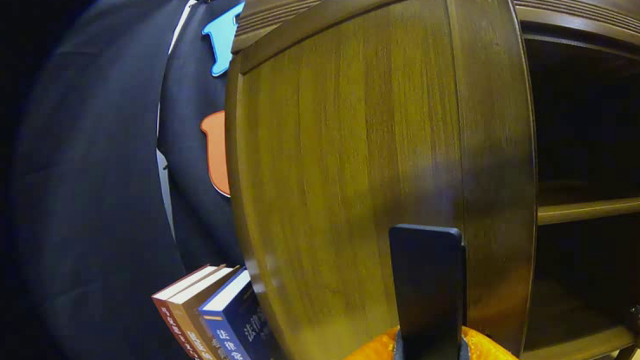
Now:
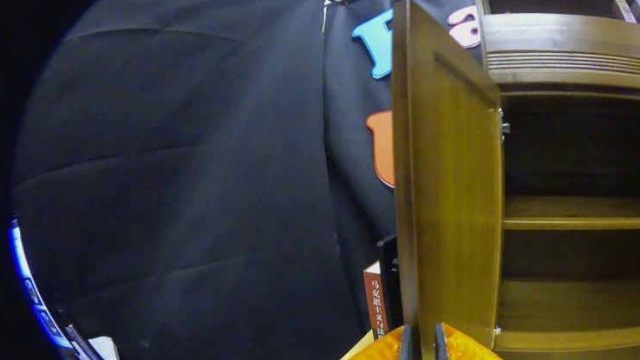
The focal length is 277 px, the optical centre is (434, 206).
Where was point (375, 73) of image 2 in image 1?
[214, 70]
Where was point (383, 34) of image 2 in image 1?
[231, 27]
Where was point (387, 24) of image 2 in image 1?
[237, 18]
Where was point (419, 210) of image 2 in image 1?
moved
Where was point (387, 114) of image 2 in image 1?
[219, 113]
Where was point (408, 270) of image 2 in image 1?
moved
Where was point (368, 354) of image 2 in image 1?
on the gripper
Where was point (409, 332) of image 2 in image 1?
on the gripper
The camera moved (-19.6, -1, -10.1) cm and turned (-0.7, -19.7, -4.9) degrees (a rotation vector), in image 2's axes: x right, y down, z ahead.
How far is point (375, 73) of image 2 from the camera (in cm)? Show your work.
Same point in image 1: (214, 70)
Lens distortion: too large to triangulate
Estimated depth ≈ 79.7 cm
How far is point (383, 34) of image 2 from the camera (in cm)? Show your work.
Same point in image 1: (231, 27)
Lens distortion: too large to triangulate
Estimated depth ≈ 76.0 cm
